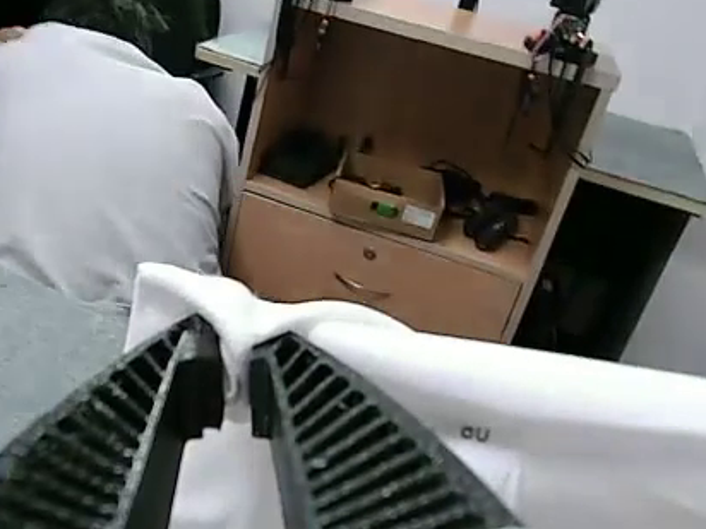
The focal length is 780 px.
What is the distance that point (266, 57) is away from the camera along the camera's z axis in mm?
1198

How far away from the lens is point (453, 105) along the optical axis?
133.9 centimetres

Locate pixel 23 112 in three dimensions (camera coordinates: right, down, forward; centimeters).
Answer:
(-45.3, -20.9, 102.3)

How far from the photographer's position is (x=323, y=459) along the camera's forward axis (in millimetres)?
97

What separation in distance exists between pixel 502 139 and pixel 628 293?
41.1 centimetres

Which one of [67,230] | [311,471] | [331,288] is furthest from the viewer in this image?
[331,288]

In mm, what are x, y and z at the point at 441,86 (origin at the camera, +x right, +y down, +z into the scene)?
(150, -303, 1332)

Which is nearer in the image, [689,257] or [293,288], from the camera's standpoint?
[293,288]

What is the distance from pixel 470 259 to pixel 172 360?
1122mm

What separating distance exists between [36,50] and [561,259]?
39.65 inches

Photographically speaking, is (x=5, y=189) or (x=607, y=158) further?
(x=607, y=158)

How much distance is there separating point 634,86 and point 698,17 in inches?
6.58

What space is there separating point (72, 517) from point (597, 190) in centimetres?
146.5

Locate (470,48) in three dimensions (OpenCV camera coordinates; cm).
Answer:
(16.7, -30.7, 111.7)

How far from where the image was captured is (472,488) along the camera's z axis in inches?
3.61

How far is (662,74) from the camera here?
161.6 cm

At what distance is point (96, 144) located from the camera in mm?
1028

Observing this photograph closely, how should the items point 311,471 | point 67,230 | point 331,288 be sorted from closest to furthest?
1. point 311,471
2. point 67,230
3. point 331,288

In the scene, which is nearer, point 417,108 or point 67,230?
point 67,230

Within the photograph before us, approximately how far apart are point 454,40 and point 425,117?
9.63 inches

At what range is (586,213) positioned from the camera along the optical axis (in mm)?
1485

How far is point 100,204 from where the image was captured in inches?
39.99

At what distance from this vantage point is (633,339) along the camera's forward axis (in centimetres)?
179.8
